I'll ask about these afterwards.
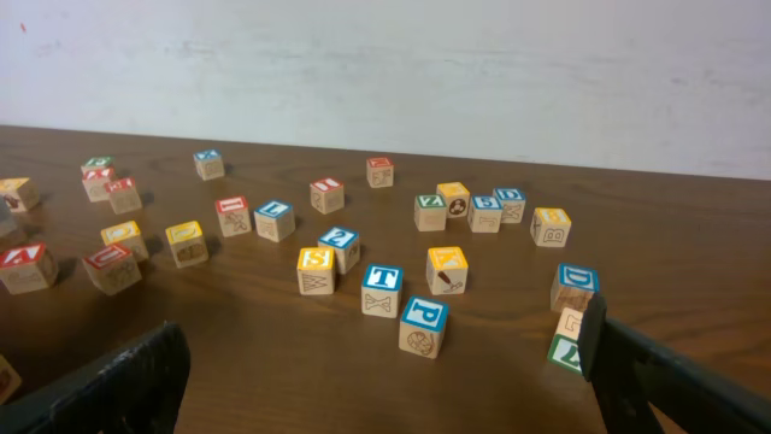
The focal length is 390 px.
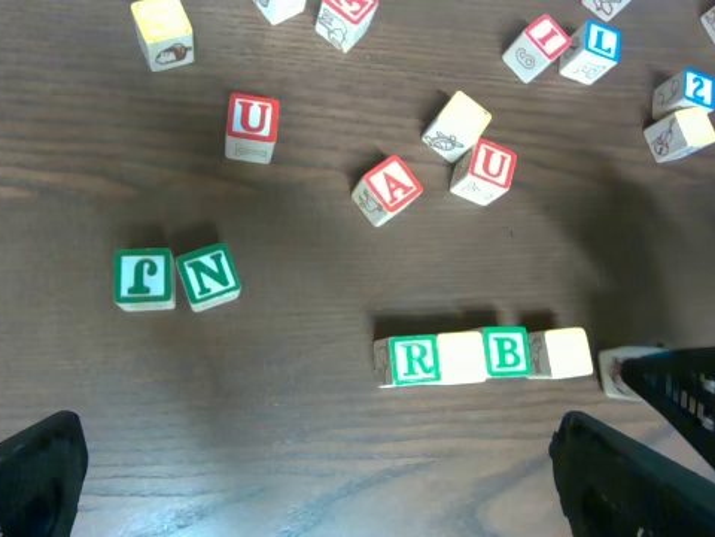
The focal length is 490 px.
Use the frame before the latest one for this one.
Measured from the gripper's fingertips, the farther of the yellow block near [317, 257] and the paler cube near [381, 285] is the yellow block.
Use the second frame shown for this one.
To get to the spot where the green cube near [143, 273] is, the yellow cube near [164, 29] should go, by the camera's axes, 0.0 cm left, 15.0 cm down and 3.4 cm back.
